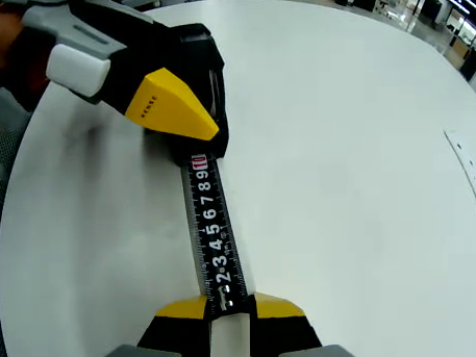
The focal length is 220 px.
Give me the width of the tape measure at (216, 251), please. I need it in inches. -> I'd estimate 0.9 in.
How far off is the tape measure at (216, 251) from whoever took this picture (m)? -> Maybe 0.115 m.
